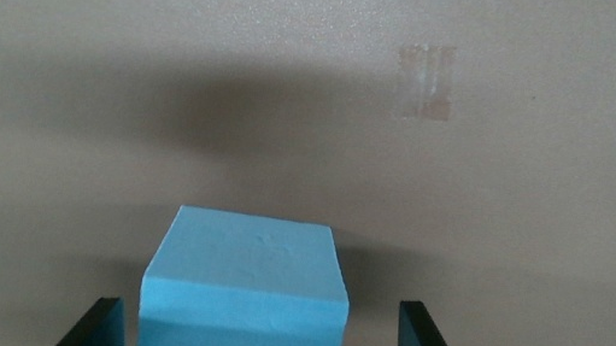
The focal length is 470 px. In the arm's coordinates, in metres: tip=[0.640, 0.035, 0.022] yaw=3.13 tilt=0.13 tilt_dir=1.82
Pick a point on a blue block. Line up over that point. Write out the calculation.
Blue block: at (245, 310)
Where the gripper would land: (262, 309)
Error right in the image ≈ -0.004 m
Error up in the image ≈ 0.017 m
Image right, in the arm's axes = (cos(yaw), sin(yaw)) = (cos(3.13), sin(3.13)) = (-1.000, 0.012)
Image up, in the arm's axes = (-sin(yaw), cos(yaw)) = (-0.012, -1.000)
Move = error right * image right + error up * image up = -0.004 * (-1.000, 0.012) + 0.017 * (-0.012, -1.000) = (0.004, -0.017) m
Goal = tip + move = (0.640, 0.035) + (0.004, -0.017) = (0.644, 0.018) m
Length of the move = sqrt(0.004^2 + (-0.017)^2) = 0.017 m
Lined up already (within 0.02 m)? 0.017 < 0.02, so yes
